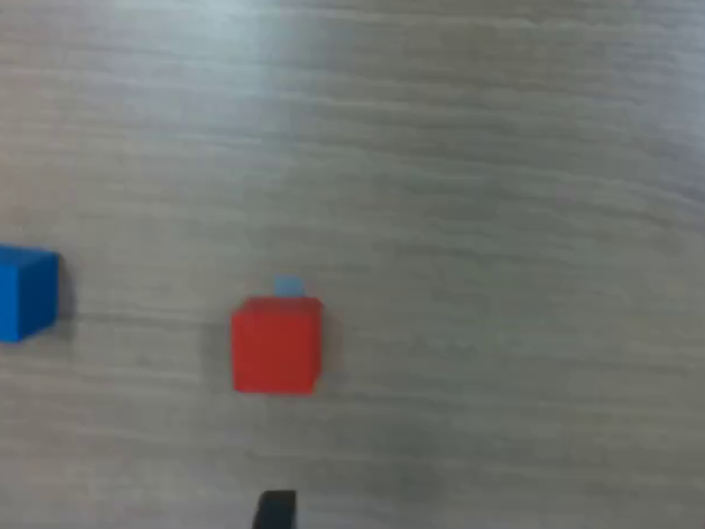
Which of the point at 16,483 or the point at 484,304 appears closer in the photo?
the point at 484,304

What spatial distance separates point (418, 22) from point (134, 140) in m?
0.10

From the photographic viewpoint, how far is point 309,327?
0.21 meters

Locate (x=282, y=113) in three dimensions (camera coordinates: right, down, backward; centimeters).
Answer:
(-2.3, -5.0, -23.1)

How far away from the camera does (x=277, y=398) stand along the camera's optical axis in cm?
24.7

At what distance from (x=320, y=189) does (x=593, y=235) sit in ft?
0.30

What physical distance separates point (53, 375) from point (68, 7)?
12.5 cm

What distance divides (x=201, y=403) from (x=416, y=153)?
0.12m

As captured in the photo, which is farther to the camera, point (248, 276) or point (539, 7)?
point (248, 276)

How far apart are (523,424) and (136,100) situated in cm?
17.0

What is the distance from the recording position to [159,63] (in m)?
0.23

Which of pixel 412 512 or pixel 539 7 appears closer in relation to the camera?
pixel 539 7

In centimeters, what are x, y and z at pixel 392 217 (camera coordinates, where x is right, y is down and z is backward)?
(1.3, -1.6, -23.4)

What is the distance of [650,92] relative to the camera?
8.71 inches

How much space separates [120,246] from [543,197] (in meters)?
0.14

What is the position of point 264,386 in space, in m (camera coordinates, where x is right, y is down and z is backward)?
(-0.027, 0.038, -0.218)

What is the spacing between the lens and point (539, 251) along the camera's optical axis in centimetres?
23.2

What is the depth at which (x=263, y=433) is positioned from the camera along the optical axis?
250mm

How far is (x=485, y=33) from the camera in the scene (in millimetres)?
222

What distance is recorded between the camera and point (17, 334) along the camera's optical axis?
22.2cm

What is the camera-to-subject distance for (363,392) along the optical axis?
9.62 inches
